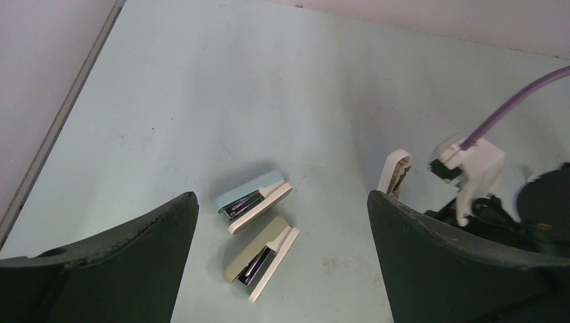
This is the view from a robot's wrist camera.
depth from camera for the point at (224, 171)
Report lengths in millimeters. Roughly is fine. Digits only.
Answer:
419
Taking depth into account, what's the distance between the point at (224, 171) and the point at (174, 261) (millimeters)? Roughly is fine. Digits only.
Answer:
306
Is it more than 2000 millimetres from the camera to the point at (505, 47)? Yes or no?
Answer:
no
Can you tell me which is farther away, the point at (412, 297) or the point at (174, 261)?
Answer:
point at (174, 261)
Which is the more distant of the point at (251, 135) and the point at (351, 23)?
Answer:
point at (351, 23)
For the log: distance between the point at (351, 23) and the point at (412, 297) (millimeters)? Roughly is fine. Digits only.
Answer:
651
